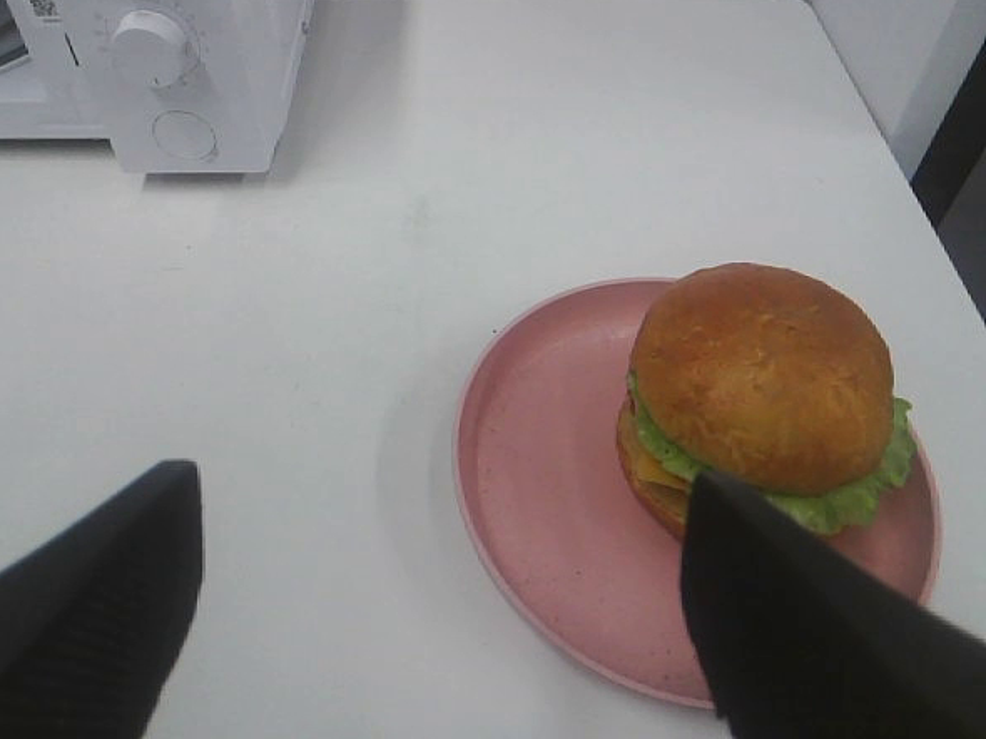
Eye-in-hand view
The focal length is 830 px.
How far ahead along the tool axis is the numbered dial @ [152, 49] from the TCP?
(1) 18.3 centimetres
(2) 35.2 centimetres
Answer: 2
How far are you from the pink plate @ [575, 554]? Measure from the fingertips.
(1) 25.8 centimetres
(2) 11.9 centimetres
Answer: 1
How far are the tips of the gripper jaws from the burger?
(1) 37.7 centimetres
(2) 22.2 centimetres
(3) 13.1 centimetres
Answer: 2
Is the numbered dial @ [152, 49] left or right of the gripper, and by how much?
(1) 14.6 centimetres to the right
(2) 14.6 centimetres to the left
Answer: 2
in gripper frame, up/down to the numbered dial @ [152, 49]?
(1) 4.2 centimetres up
(2) 4.2 centimetres down
Answer: 1
